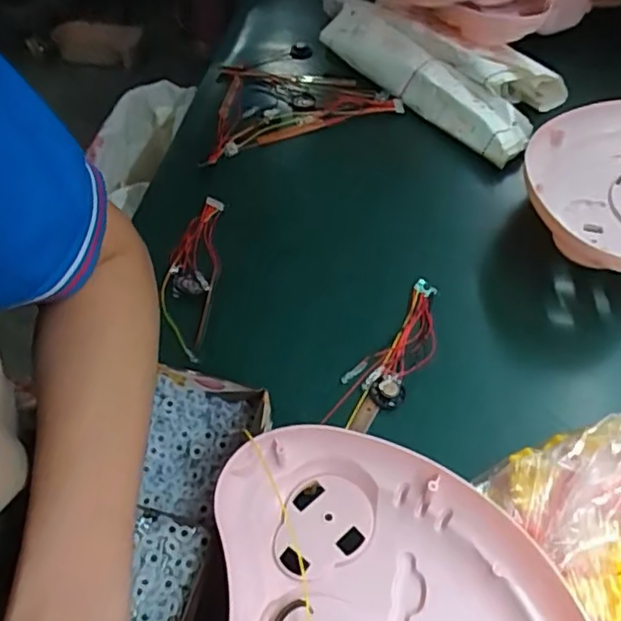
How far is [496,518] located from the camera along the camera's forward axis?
13.47 inches

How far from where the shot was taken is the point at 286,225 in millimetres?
612

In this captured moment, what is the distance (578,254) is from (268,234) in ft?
0.936

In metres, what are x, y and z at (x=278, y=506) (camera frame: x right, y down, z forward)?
(-0.019, 0.117, 0.360)

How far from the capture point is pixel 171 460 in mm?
418

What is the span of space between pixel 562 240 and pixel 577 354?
122mm

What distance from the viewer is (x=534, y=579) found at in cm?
32.8

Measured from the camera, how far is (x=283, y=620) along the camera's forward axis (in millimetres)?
331

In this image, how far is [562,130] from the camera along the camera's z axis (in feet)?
1.954

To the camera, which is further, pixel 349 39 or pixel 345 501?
pixel 349 39

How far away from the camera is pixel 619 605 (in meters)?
0.349

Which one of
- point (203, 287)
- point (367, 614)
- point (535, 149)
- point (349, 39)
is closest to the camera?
point (367, 614)

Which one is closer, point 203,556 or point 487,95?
point 203,556

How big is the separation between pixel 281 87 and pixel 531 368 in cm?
44.1

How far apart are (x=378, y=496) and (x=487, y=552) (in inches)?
2.76

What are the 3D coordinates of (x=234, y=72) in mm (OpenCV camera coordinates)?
(-94, -296, 754)

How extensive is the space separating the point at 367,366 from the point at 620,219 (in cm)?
26.5

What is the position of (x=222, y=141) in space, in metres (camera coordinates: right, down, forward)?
(-0.096, -0.183, 0.656)

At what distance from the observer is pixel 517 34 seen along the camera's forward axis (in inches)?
26.03

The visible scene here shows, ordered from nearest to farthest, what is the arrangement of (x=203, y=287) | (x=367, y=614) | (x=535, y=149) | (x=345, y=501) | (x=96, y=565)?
(x=96, y=565)
(x=367, y=614)
(x=345, y=501)
(x=203, y=287)
(x=535, y=149)

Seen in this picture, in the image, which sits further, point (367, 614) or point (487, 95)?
point (487, 95)

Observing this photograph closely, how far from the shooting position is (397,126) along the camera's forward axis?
67.7 cm

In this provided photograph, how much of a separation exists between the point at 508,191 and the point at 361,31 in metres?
0.265
